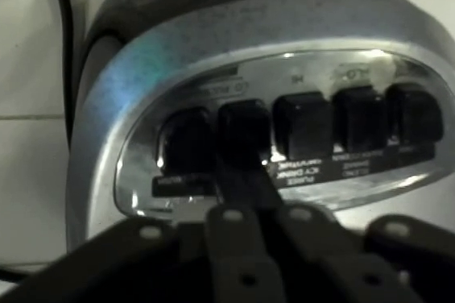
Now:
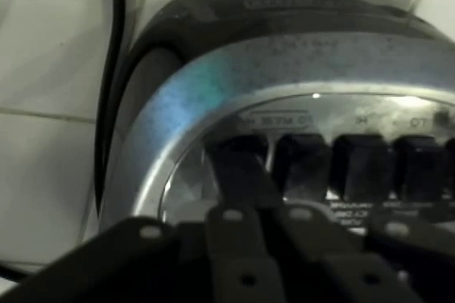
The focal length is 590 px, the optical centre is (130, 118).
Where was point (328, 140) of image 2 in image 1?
[267, 103]
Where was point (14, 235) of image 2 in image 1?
[9, 238]
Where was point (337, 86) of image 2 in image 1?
[269, 49]
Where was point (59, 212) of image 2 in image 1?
[47, 210]
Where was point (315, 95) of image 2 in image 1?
[248, 61]
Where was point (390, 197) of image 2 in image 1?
[336, 150]
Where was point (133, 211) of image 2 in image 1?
[91, 197]
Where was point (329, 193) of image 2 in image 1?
[275, 155]
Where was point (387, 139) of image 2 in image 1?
[326, 94]
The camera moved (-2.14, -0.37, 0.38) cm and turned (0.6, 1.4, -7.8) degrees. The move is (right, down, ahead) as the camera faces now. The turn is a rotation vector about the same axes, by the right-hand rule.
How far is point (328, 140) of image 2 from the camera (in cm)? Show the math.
In image 1: (267, 103)
Lens distortion: small
With the camera's turn undone = (267, 103) rotated by (-0.6, -1.4, 7.8) degrees = (252, 127)
Disparity in x = 252 − 328 = -76 px
Pixels from centre = 252 − 130 = 122 px
Depth = (focal length × move right − pixels from centre × move ahead) / disparity = (590 × (-2.14) − 122 × 0.38) / (-76) = (-1262.6 − 46.36) / (-76) = -1308.96 / (-76) = 17.2 cm
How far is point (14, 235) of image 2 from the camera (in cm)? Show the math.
In image 1: (9, 238)
Lens distortion: small
With the camera's turn undone = (9, 238) rotated by (-0.6, -1.4, 7.8) degrees = (-22, 226)
Disparity in x = -22 − 14 = -36 px
Pixels from centre = -22 − 130 = -152 px
Depth = (focal length × move right − pixels from centre × move ahead) / disparity = (590 × (-2.14) − (-152) × 0.38) / (-36) = (-1262.6 − (-57.76)) / (-36) = -1204.84 / (-36) = 33.5 cm
